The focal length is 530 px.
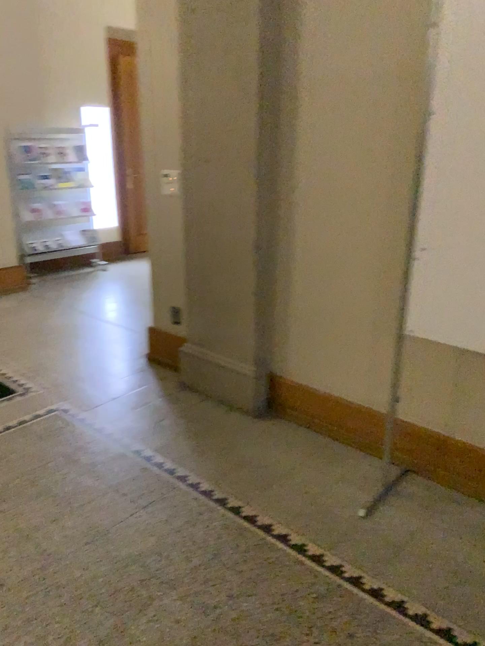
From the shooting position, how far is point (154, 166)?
3.18 meters

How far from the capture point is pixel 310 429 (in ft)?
9.20

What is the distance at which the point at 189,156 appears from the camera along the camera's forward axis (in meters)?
2.86

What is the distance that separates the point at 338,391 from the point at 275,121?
1.36m

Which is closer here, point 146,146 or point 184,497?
point 184,497

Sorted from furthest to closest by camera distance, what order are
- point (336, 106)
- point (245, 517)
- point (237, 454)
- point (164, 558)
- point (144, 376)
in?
point (144, 376), point (237, 454), point (336, 106), point (245, 517), point (164, 558)

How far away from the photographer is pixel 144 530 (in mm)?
2088

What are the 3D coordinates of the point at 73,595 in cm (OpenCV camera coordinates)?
(-56, 94, 178)

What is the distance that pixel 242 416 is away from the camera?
9.65ft

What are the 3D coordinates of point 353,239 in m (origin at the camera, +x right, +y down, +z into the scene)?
(0.51, -0.35, 2.44)

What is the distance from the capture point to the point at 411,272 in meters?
1.99

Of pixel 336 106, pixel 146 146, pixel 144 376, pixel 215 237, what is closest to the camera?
pixel 336 106

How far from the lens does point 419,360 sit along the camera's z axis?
2.35 m

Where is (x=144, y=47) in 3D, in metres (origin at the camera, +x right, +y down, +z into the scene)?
(-0.56, -1.54, 3.06)

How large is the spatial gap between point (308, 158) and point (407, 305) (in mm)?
889

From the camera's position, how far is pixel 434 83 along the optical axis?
179cm

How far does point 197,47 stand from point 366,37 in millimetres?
907

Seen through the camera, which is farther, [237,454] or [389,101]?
[237,454]

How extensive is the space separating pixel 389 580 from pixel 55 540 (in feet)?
4.05

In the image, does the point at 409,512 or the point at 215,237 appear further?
the point at 215,237

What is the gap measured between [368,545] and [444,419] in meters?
0.66

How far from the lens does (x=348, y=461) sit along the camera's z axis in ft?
8.32

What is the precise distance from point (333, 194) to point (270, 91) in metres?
0.57
